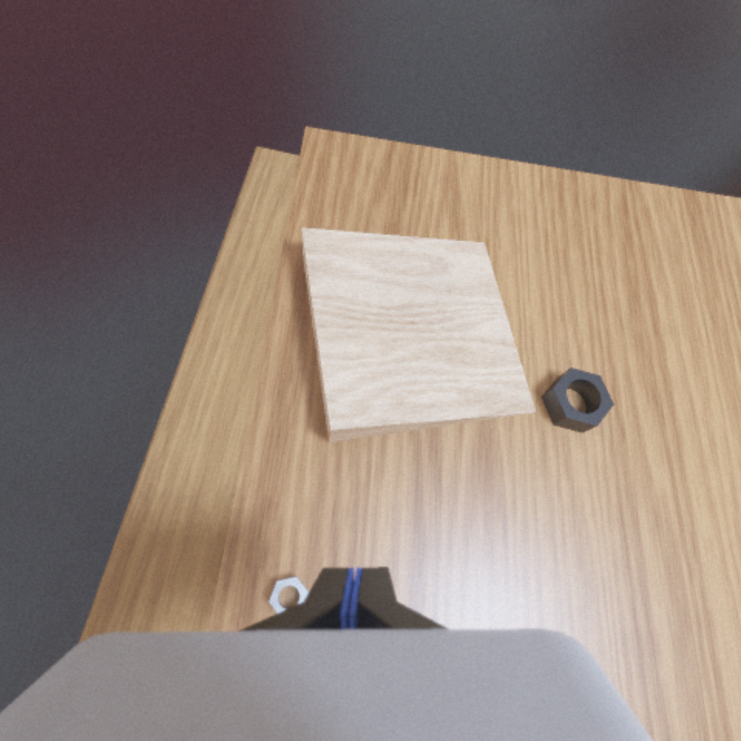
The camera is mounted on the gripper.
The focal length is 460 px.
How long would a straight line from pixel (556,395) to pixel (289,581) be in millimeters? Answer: roughly 175 mm
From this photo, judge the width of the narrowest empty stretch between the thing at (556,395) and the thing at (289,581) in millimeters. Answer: roughly 166 mm
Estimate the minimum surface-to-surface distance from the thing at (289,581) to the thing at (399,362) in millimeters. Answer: roughly 69 mm
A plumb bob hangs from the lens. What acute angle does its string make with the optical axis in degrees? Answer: roughly 22 deg
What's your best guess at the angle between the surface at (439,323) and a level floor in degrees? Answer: roughly 13 deg
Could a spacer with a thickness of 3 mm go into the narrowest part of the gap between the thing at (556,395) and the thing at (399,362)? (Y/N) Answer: Y
